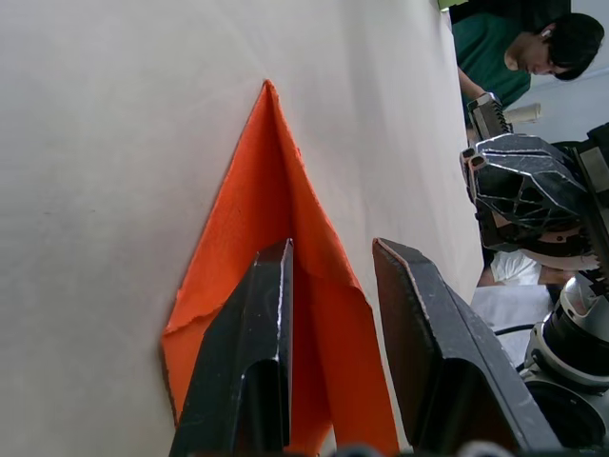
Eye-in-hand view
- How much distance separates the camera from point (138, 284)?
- 4 inches
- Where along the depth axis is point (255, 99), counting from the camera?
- 6 inches
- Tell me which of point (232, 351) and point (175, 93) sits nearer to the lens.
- point (232, 351)
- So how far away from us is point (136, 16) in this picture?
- 4 inches
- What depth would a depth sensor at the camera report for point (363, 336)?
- 4 inches
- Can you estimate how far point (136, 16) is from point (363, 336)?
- 4 inches
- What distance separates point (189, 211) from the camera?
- 4 inches
